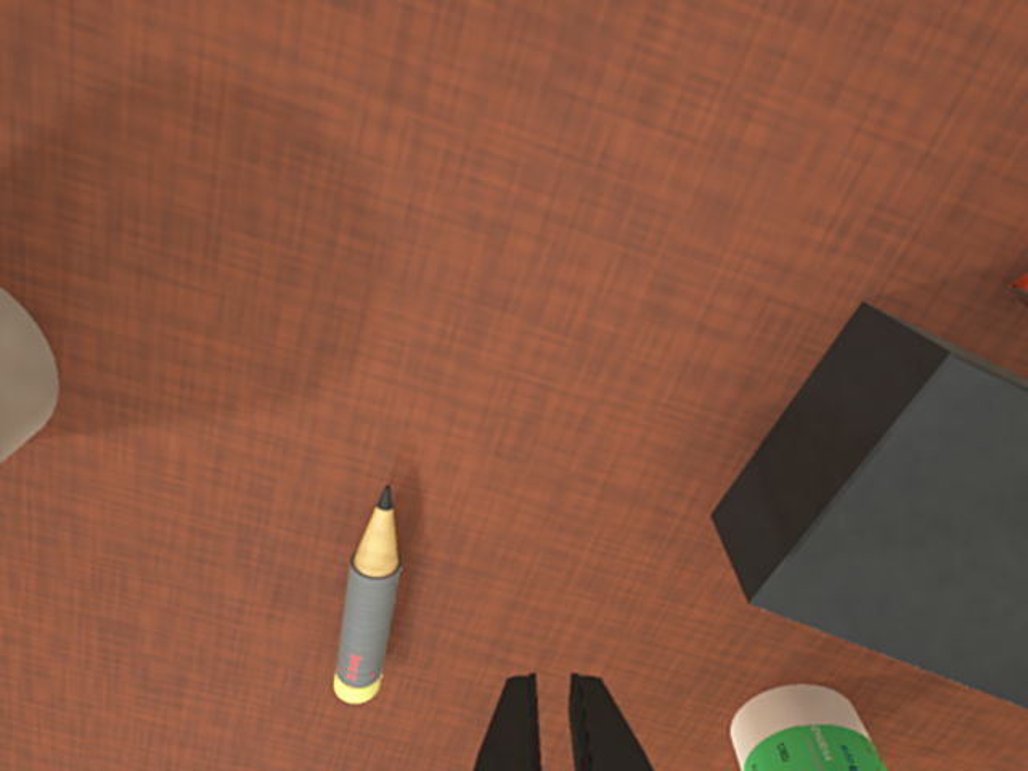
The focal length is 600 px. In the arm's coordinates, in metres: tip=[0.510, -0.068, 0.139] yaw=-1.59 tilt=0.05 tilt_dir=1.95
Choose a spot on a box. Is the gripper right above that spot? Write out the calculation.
Box: pixel (895, 506)
Going straight down, the gripper lands at: (546, 483)
Offset right in the image ≈ 0.079 m
Offset up in the image ≈ 0.023 m, ignoring height (the point only appears below the landing spot because of the viewpoint)
Image right, in the arm's axes = (cos(yaw), sin(yaw)) = (cos(-1.59), sin(-1.59)) = (-0.019, -1.000)
Image up, in the arm's axes = (-sin(yaw), cos(yaw)) = (1.000, -0.019)
Move = offset right × image right + offset up × image up = 0.079 × (-0.019, -1.000) + 0.023 × (1.000, -0.019) = (0.021, -0.079) m
Target = tip + move = (0.510, -0.068) + (0.021, -0.079) = (0.531, -0.147) m
Distance to move = √(0.021² + (-0.079)²) = 0.082 m
Lined up (within 0.02 m)? 0.082 ≥ 0.02, so no
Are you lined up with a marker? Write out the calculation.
Marker: pixel (368, 606)
Going straight down, the gripper lands at: (546, 483)
Offset right in the image ≈ -0.053 m
Offset up in the image ≈ -0.037 m
Image right, in the arm's axes = (cos(yaw), sin(yaw)) = (cos(-1.59), sin(-1.59)) = (-0.019, -1.000)
Image up, in the arm's axes = (-sin(yaw), cos(yaw)) = (1.000, -0.019)
Move = offset right × image right + offset up × image up = -0.053 × (-0.019, -1.000) + (-0.037) × (1.000, -0.019) = (-0.036, 0.054) m
Target = tip + move = (0.510, -0.068) + (-0.036, 0.054) = (0.474, -0.014) m
Distance to move = √((-0.036)² + 0.054²) = 0.065 m
Lined up (within 0.02 m)? 0.065 ≥ 0.02, so no
